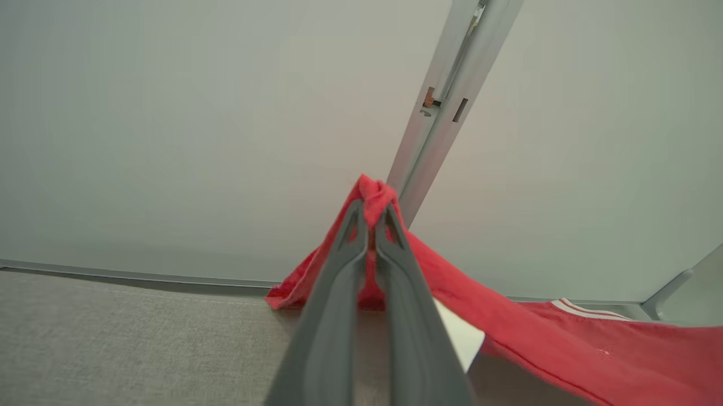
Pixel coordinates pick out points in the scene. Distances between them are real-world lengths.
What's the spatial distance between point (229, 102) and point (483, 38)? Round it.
32 cm.
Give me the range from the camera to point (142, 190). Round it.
38 cm.
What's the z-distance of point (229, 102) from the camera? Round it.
33 cm.
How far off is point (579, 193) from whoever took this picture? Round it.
49 cm.
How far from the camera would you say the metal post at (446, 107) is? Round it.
38 cm.
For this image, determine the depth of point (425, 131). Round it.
39 cm.
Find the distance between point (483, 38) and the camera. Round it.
33 cm.
